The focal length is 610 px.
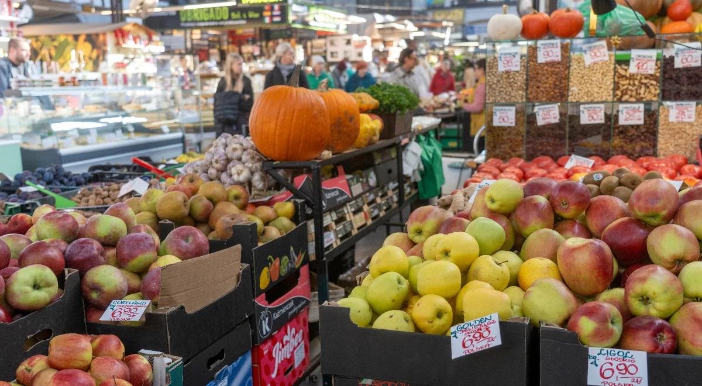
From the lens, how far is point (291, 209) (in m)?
3.60

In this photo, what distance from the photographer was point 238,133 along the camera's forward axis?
9.12 metres

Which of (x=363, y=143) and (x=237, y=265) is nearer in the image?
(x=237, y=265)

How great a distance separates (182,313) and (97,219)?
60cm

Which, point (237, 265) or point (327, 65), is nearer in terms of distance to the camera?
point (237, 265)

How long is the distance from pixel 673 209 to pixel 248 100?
25.2 ft

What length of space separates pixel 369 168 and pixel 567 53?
67.3 inches

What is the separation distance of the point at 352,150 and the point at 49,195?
2153 millimetres

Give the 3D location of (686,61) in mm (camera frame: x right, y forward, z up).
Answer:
(2359, 4305, 927)

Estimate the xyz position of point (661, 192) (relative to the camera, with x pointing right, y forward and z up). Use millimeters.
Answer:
(913, 1799, 1)

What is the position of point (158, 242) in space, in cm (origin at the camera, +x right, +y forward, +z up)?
(-84, 266, -22)

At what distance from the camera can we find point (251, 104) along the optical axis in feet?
29.7

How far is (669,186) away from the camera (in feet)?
6.03

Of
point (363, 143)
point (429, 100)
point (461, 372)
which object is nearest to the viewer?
point (461, 372)

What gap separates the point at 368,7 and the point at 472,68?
10180 millimetres

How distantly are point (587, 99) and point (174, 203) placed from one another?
3.08 metres

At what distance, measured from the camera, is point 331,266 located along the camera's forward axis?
4926 mm

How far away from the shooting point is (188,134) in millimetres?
9984

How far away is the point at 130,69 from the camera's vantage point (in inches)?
517

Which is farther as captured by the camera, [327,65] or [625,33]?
[327,65]

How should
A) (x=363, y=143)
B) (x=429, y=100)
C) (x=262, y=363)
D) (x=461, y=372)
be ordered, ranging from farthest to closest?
(x=429, y=100)
(x=363, y=143)
(x=262, y=363)
(x=461, y=372)

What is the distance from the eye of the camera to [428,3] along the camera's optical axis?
97.7 ft

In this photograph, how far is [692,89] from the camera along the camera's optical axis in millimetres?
4336
